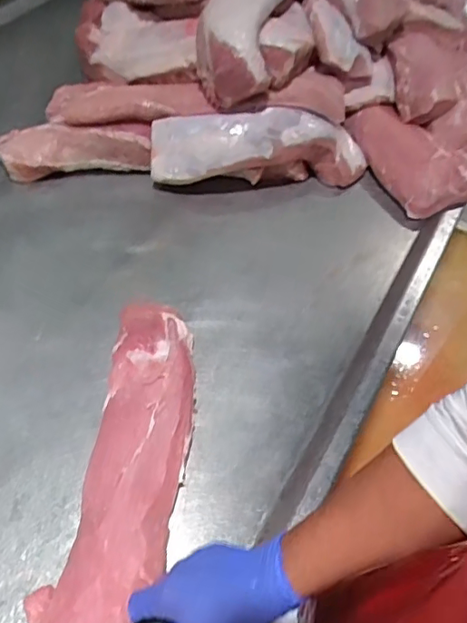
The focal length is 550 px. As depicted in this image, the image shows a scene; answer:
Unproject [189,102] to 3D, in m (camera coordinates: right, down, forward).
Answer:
(-0.076, -0.356, 0.946)

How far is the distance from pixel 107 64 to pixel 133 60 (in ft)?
0.233

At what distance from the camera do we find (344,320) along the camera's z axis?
32.23 inches

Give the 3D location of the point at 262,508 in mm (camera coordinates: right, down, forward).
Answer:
(34, 230, 644)

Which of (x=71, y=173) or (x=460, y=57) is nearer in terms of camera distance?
(x=71, y=173)

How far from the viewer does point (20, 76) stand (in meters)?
1.182

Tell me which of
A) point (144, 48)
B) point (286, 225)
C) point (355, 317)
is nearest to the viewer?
point (355, 317)

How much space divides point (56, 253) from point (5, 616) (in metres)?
0.514

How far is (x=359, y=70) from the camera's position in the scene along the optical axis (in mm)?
971

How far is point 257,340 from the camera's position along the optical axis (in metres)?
0.790

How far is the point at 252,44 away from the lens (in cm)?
85.6

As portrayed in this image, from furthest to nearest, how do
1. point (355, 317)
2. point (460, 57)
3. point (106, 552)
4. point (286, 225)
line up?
point (460, 57) → point (286, 225) → point (355, 317) → point (106, 552)

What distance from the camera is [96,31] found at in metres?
1.065

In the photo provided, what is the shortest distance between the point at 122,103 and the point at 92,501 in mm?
657

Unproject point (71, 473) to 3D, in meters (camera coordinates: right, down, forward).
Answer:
(-0.196, 0.196, 0.662)

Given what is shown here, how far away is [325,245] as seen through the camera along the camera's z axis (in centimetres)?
88.2

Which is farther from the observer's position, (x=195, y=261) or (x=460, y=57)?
(x=460, y=57)

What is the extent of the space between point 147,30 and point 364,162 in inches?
18.84

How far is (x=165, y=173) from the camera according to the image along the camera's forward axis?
0.950m

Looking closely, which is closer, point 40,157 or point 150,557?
point 150,557

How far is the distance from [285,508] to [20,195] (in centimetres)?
69.3

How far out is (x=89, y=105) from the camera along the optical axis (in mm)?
944

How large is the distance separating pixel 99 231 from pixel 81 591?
0.561 m
